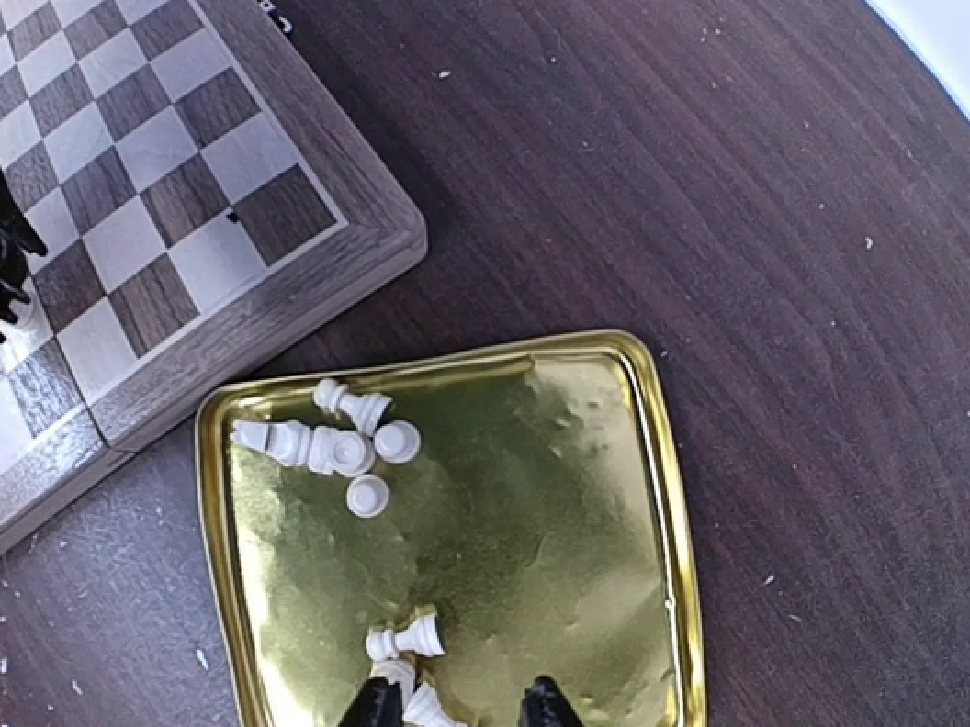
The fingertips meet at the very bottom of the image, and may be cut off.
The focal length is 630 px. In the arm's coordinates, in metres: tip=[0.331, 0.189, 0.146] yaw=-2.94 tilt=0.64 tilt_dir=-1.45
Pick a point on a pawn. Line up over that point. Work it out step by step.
Pawn: at (417, 639)
Going straight down, the gripper lands at: (439, 598)
Gap right in the image ≈ -0.008 m
Gap up in the image ≈ -0.014 m
Image right, in the arm's axes = (cos(yaw), sin(yaw)) = (cos(-2.94), sin(-2.94)) = (-0.980, -0.200)
Image up, in the arm's axes = (-sin(yaw), cos(yaw)) = (0.200, -0.980)
Move = gap right * image right + gap up * image up = -0.008 * (-0.980, -0.200) + (-0.014) * (0.200, -0.980) = (0.005, 0.015) m
Goal = tip + move = (0.331, 0.189) + (0.005, 0.015) = (0.336, 0.204) m
Distance to move = sqrt(0.005^2 + 0.015^2) = 0.016 m
Lined up before moving (within 0.02 m)? 0.016 < 0.02, so yes
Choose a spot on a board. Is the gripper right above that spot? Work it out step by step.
Board: at (214, 210)
Going straight down, the gripper lands at: (439, 598)
Gap right in the image ≈ -0.084 m
Gap up in the image ≈ 0.143 m
Image right, in the arm's axes = (cos(yaw), sin(yaw)) = (cos(-2.94), sin(-2.94)) = (-0.980, -0.200)
Image up, in the arm's axes = (-sin(yaw), cos(yaw)) = (0.200, -0.980)
Move = gap right * image right + gap up * image up = -0.084 * (-0.980, -0.200) + 0.143 * (0.200, -0.980) = (0.111, -0.123) m
Goal = tip + move = (0.331, 0.189) + (0.111, -0.123) = (0.442, 0.066) m
Distance to move = sqrt(0.111^2 + (-0.123)^2) = 0.166 m
Lined up (within 0.02 m)? 0.166 >= 0.02, so no
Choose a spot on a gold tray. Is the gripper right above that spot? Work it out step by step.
Gold tray: at (537, 525)
Going straight down, the gripper lands at: (439, 598)
Gap right in the image ≈ 0.037 m
Gap up in the image ≈ 0.027 m
Image right, in the arm's axes = (cos(yaw), sin(yaw)) = (cos(-2.94), sin(-2.94)) = (-0.980, -0.200)
Image up, in the arm's axes = (-sin(yaw), cos(yaw)) = (0.200, -0.980)
Move = gap right * image right + gap up * image up = 0.037 * (-0.980, -0.200) + 0.027 * (0.200, -0.980) = (-0.031, -0.034) m
Goal = tip + move = (0.331, 0.189) + (-0.031, -0.034) = (0.300, 0.155) m
Distance to move = sqrt((-0.031)^2 + (-0.034)^2) = 0.046 m
Lined up (within 0.02 m)? 0.046 >= 0.02, so no
